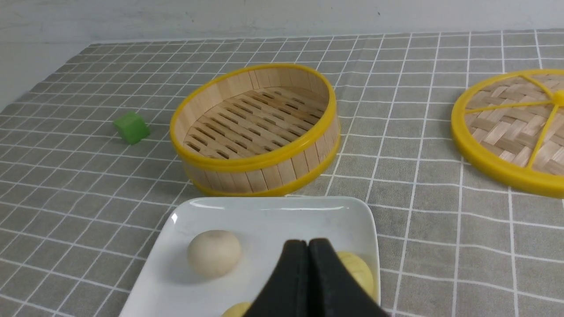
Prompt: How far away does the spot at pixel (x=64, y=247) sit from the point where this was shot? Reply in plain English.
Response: Approximately 50.9 cm.

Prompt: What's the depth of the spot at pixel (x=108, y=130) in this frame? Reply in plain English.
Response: Close to 71.1 cm.

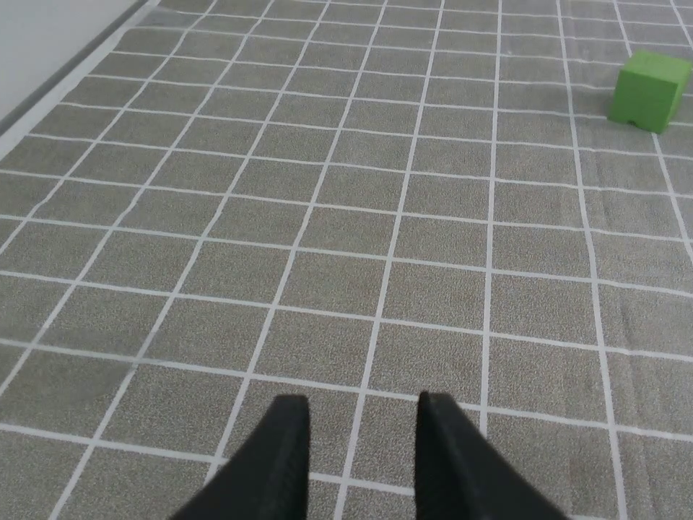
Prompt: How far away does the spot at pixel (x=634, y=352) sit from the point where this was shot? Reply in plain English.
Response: Approximately 26.8 cm.

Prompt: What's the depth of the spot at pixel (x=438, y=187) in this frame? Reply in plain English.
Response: Close to 34.9 cm.

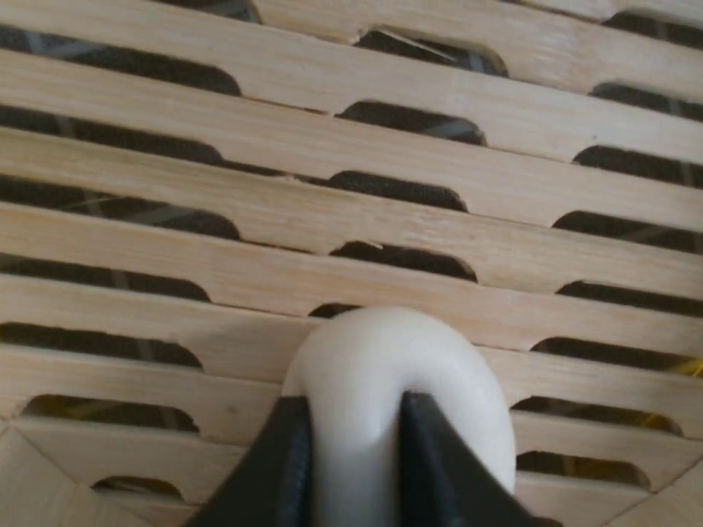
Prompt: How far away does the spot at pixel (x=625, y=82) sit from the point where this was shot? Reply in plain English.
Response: Approximately 13.6 cm.

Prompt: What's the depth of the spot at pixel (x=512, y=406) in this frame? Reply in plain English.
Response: Close to 14.9 cm.

